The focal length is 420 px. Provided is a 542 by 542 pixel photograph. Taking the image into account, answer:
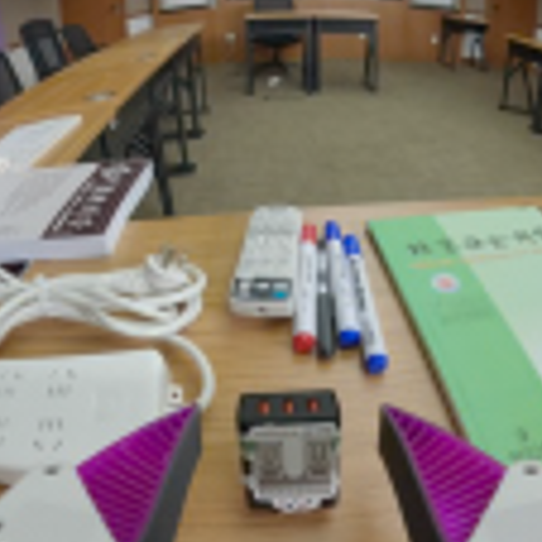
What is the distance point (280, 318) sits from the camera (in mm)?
313

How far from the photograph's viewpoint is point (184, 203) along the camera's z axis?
201.2 centimetres

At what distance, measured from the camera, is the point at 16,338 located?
11.70 inches

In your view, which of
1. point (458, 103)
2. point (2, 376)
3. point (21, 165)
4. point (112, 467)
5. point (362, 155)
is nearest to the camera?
point (112, 467)

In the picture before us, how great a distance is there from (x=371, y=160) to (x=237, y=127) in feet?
3.470

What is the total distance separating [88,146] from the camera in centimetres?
75.6

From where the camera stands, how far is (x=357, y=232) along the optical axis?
40.2 centimetres

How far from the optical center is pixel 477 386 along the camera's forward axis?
0.237m

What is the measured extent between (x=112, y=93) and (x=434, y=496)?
111.5cm

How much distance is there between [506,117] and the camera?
10.260 ft

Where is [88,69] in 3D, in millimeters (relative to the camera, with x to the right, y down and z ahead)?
(-715, -764, 1375)

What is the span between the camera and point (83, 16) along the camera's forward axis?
14.447ft

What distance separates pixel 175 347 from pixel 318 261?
0.140 meters

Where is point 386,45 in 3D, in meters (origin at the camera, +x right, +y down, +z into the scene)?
(1.508, -2.997, 4.869)

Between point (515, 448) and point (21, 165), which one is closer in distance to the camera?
point (515, 448)

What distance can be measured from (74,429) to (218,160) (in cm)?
232.8

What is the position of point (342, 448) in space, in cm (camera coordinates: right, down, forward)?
(4.0, 10.2, 22.3)

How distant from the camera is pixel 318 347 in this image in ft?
0.918

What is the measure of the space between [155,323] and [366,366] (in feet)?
0.510

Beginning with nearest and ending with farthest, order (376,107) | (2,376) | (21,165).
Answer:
(2,376) < (21,165) < (376,107)

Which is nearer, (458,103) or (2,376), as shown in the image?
(2,376)

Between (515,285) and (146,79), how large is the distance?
122.0 cm

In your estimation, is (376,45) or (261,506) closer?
(261,506)
